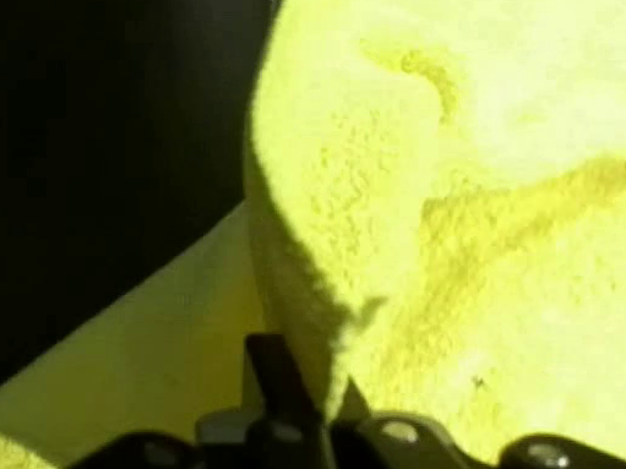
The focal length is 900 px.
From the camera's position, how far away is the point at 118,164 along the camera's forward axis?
281 mm

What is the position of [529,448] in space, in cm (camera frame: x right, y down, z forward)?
(2.9, 2.9, 12.9)

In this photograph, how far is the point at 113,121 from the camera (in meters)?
0.283

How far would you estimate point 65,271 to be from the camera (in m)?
0.275

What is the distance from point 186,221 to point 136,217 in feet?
0.052

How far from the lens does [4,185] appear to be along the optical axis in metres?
0.274

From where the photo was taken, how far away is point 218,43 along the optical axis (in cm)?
29.2

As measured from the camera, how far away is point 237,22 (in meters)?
0.294

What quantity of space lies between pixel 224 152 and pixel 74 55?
2.28 inches

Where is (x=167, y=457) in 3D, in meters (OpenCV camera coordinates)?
(-0.019, 0.030, 0.117)

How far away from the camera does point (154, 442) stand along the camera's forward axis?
0.119 meters

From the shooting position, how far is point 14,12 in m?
0.281

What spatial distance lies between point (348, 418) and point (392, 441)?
0.012 m

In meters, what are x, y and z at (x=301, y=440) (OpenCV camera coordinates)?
(-0.002, 0.029, 0.128)

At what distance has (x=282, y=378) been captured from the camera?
15.0 centimetres
